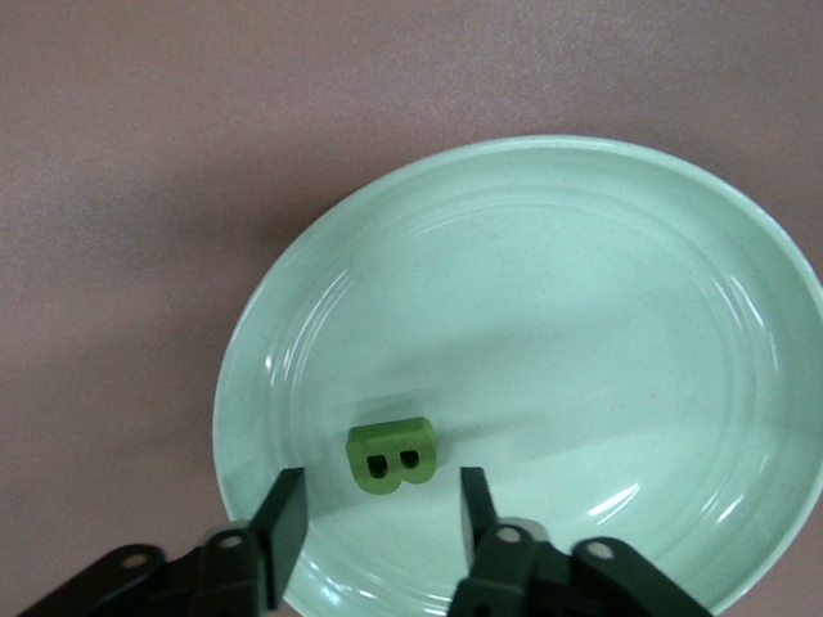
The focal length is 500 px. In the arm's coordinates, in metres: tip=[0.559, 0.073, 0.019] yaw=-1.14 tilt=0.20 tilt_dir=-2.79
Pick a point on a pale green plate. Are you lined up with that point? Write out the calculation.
Pale green plate: pixel (598, 321)
Spot straight below the gripper: (383, 467)
Error right in the picture ~ 0.074 m
Error up in the picture ~ 0.051 m
Picture right, in the arm's axes = (cos(yaw), sin(yaw)) = (cos(-1.14), sin(-1.14)) = (0.418, -0.909)
Picture up, in the arm's axes = (-sin(yaw), cos(yaw)) = (0.909, 0.418)
Move = error right * picture right + error up * picture up = 0.074 * (0.418, -0.909) + 0.051 * (0.909, 0.418) = (0.077, -0.046) m
Target = tip + move = (0.559, 0.073) + (0.077, -0.046) = (0.636, 0.027) m
Length of the move = sqrt(0.077**2 + (-0.046)**2) = 0.090 m
Lined up (within 0.02 m)? 0.090 >= 0.02, so no
